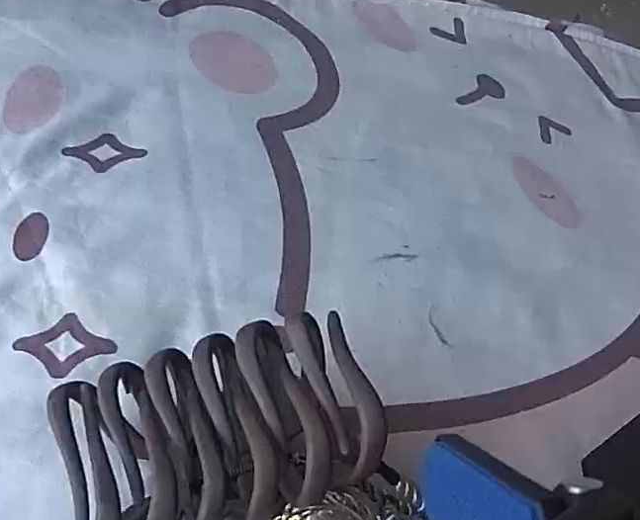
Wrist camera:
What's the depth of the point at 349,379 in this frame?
Approximately 21.2 cm.
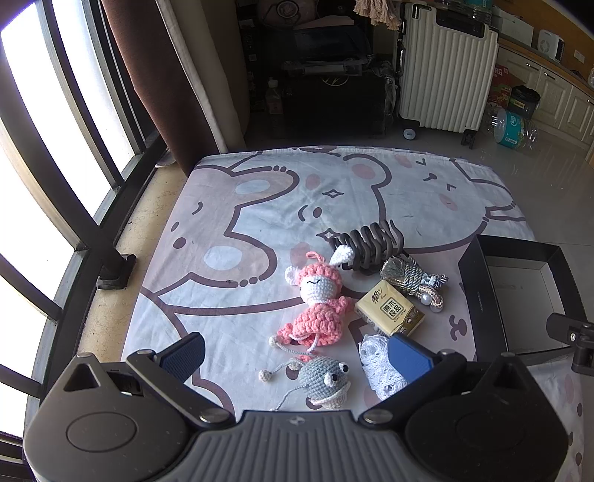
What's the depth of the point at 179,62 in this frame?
Approximately 34.9 cm.
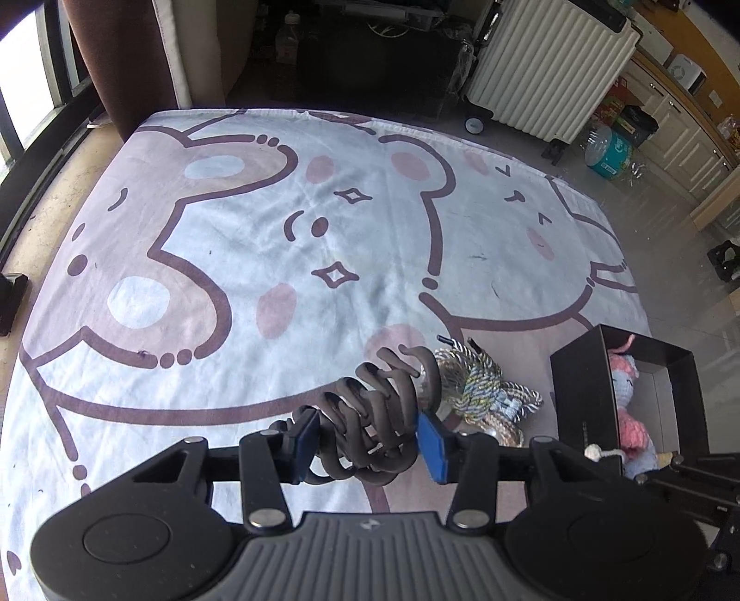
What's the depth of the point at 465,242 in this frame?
Approximately 32.5 cm.
